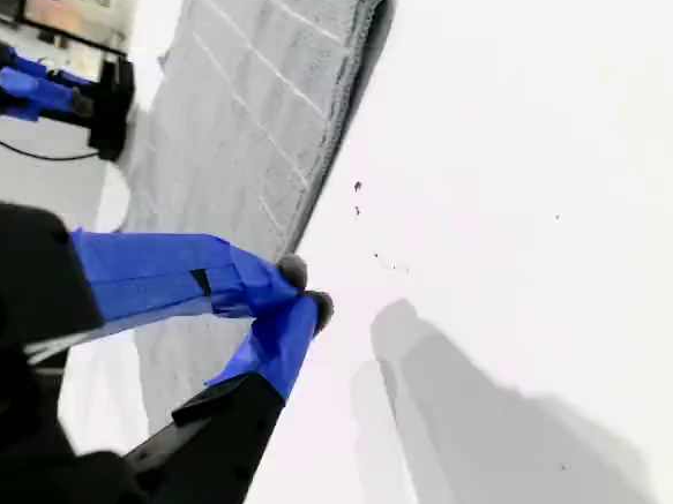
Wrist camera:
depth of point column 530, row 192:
12 centimetres
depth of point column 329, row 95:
20 centimetres
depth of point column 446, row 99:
15 centimetres
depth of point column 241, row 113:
30 centimetres
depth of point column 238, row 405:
10 centimetres
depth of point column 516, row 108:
13 centimetres
